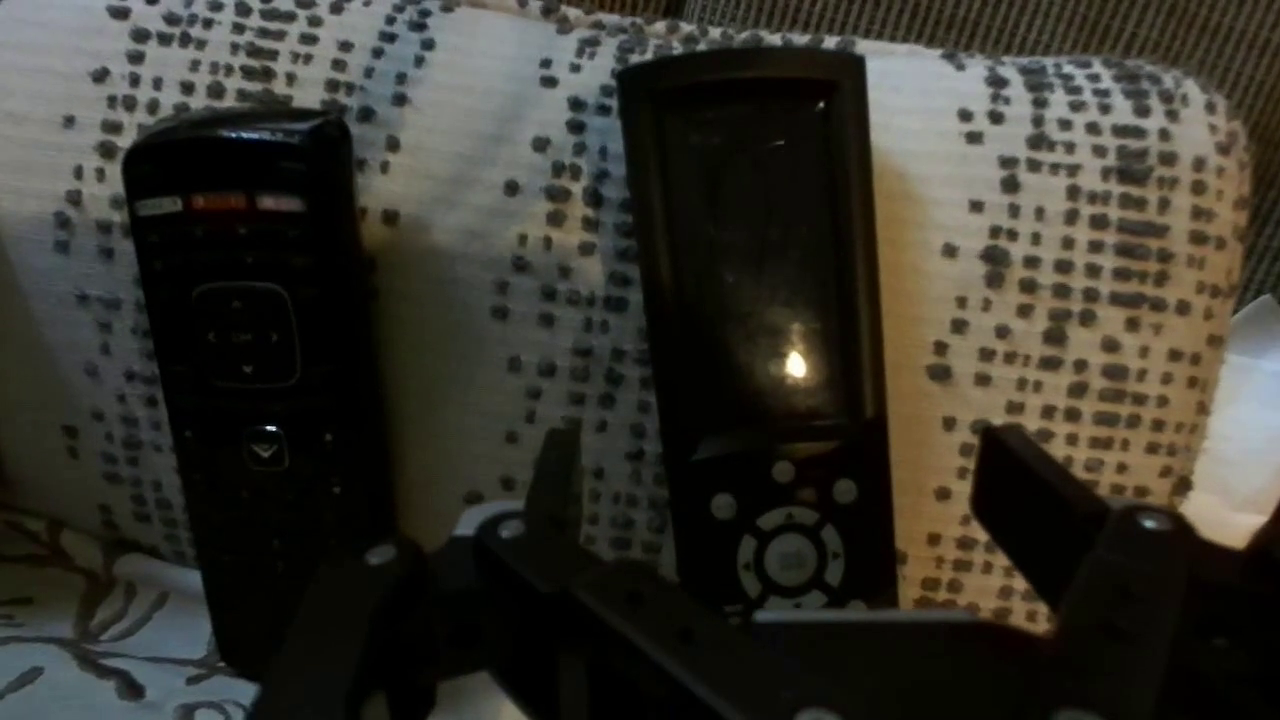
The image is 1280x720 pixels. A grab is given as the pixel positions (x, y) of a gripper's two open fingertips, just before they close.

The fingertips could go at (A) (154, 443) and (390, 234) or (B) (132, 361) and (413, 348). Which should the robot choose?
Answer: B

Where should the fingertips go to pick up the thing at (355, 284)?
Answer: [[129, 342], [416, 338]]

